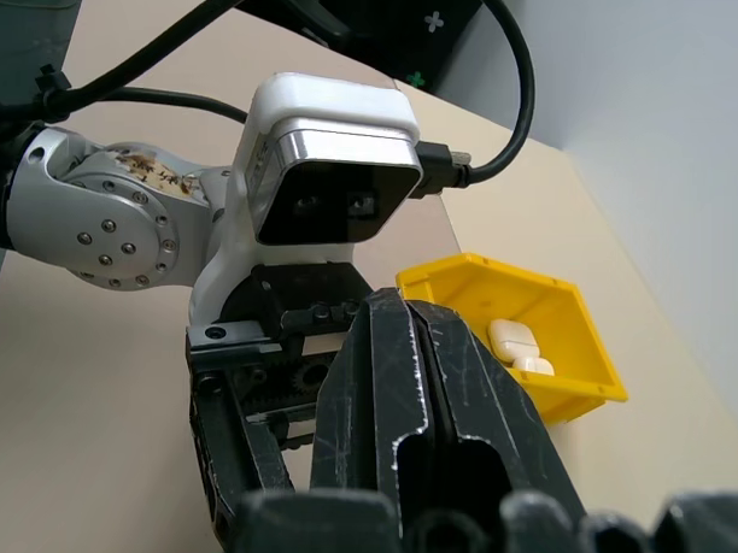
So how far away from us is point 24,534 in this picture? ~0.21 m
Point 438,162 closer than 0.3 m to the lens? Yes
